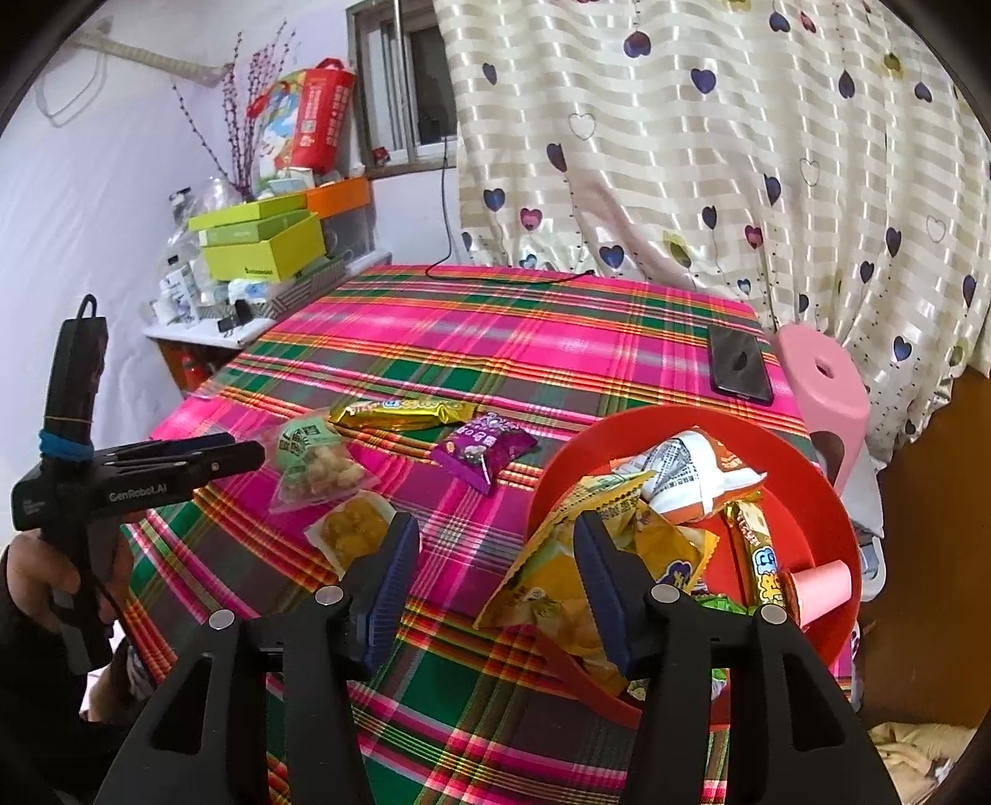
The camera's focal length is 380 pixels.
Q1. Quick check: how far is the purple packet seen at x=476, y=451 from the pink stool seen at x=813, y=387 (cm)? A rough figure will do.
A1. approx. 53 centimeters

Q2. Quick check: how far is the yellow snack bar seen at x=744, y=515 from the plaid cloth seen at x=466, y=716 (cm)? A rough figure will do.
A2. approx. 21 centimeters

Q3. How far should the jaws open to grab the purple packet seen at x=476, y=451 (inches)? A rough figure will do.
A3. approx. 2 inches

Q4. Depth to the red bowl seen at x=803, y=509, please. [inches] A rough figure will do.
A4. approx. 8 inches

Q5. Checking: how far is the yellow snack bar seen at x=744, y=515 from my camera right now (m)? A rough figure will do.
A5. approx. 0.20 meters

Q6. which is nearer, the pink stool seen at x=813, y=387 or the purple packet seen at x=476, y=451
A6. the purple packet

